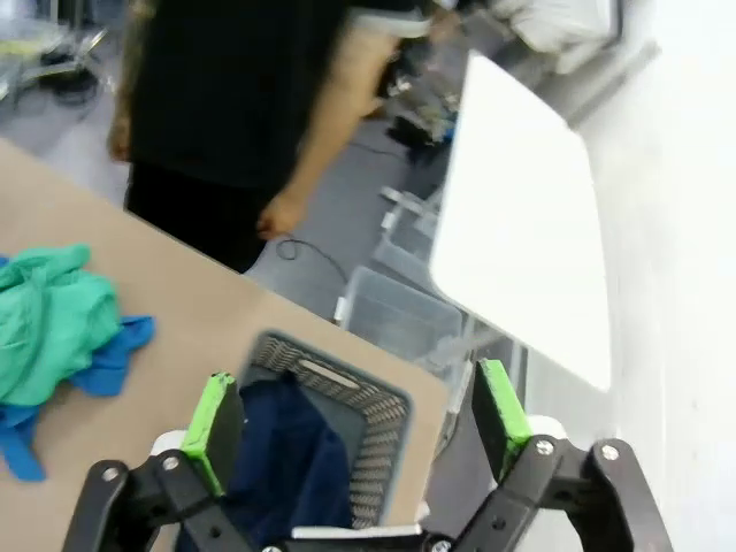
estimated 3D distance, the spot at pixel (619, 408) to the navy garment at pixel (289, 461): 142.1cm
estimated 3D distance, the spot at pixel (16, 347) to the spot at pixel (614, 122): 277.8cm
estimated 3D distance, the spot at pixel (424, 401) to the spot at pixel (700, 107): 203.7cm
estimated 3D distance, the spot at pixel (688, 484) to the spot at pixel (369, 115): 243.9cm
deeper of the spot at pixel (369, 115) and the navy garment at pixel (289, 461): The spot at pixel (369, 115)
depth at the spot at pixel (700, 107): 144.9cm
